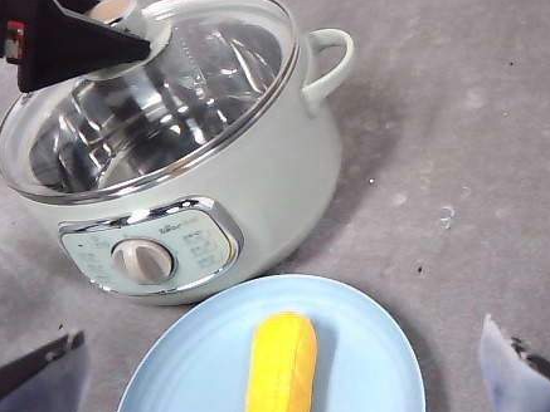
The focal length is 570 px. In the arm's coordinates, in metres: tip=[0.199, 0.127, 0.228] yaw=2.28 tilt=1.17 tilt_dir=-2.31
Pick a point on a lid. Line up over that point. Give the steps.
Lid: at (93, 137)
Where the gripper would land: below the image
Gap right in the image ≈ -0.212 m
Gap up in the image ≈ 0.335 m
Image right, in the arm's axes = (cos(yaw), sin(yaw)) = (cos(2.28), sin(2.28)) = (-0.651, 0.759)
Image up, in the arm's axes = (-sin(yaw), cos(yaw)) = (-0.759, -0.651)
Move = gap right · image right + gap up · image up = -0.212 · (-0.651, 0.759) + 0.335 · (-0.759, -0.651) = (-0.116, -0.379) m
Goal = tip + move = (0.199, 0.127) + (-0.116, -0.379) = (0.083, -0.252) m
Length of the move = √((-0.116)² + (-0.379)²) = 0.396 m
Lined up before the move (within 0.02 m)? 0.396 ≥ 0.02, so no
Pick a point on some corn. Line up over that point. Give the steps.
Corn: at (283, 346)
Where the gripper would land: below the image
Gap right in the image ≈ -0.053 m
Gap up in the image ≈ 0.126 m
Image right, in the arm's axes = (cos(yaw), sin(yaw)) = (cos(2.28), sin(2.28)) = (-0.651, 0.759)
Image up, in the arm's axes = (-sin(yaw), cos(yaw)) = (-0.759, -0.651)
Move = gap right · image right + gap up · image up = -0.053 · (-0.651, 0.759) + 0.126 · (-0.759, -0.651) = (-0.061, -0.122) m
Goal = tip + move = (0.199, 0.127) + (-0.061, -0.122) = (0.138, 0.005) m
Length of the move = √((-0.061)² + (-0.122)²) = 0.136 m
Lined up before the move (within 0.02 m)? 0.136 ≥ 0.02, so no
